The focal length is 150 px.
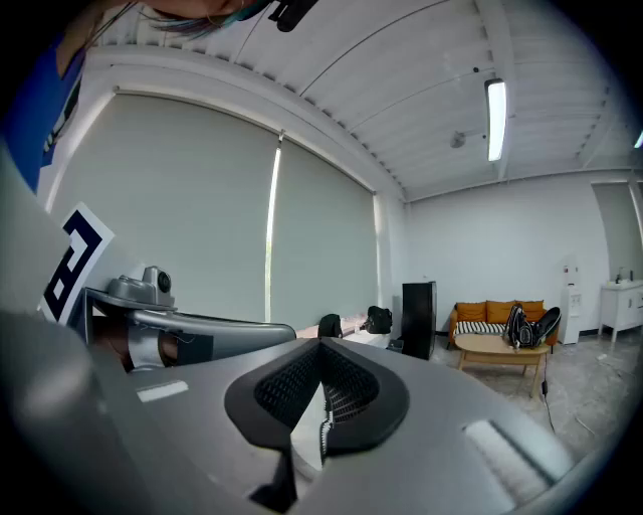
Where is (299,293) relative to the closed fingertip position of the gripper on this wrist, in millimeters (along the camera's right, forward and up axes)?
(-183, 1217, -230)

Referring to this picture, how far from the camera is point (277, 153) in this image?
127.5cm

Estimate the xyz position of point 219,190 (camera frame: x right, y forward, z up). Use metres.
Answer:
(-0.745, 0.935, 0.517)

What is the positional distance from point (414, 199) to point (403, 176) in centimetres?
61.8

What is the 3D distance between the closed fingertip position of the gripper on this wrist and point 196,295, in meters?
1.061

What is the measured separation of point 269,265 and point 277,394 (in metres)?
1.168

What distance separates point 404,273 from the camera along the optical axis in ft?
8.437

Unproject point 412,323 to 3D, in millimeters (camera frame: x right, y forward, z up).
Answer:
(1216, 1776, -830)

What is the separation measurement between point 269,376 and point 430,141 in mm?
2692

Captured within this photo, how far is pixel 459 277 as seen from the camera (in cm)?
215.0

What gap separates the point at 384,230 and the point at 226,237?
2.180 meters

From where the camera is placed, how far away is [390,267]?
2.196 m

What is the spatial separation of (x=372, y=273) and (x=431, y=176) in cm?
215.7

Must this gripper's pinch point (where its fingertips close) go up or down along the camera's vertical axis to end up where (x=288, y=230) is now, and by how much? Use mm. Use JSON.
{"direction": "up", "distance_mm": 319}

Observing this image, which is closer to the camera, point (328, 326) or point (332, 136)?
point (328, 326)

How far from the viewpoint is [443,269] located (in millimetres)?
2377

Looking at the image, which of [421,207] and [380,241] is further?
[421,207]

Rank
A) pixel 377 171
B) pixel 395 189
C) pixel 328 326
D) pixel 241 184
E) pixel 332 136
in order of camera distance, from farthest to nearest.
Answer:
1. pixel 395 189
2. pixel 377 171
3. pixel 332 136
4. pixel 328 326
5. pixel 241 184

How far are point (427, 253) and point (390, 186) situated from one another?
4.818 ft

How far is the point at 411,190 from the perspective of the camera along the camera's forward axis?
9.090ft

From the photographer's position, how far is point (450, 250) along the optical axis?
7.542ft

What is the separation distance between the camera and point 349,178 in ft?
6.617

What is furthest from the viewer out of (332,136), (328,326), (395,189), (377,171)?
(395,189)

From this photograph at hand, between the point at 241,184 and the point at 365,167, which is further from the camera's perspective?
the point at 365,167

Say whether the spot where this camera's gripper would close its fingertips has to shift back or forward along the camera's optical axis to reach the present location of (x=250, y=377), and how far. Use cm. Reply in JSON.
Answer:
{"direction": "back", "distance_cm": 4.8}

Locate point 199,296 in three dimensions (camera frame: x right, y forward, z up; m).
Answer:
(-0.781, 0.811, -0.224)

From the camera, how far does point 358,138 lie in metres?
1.679
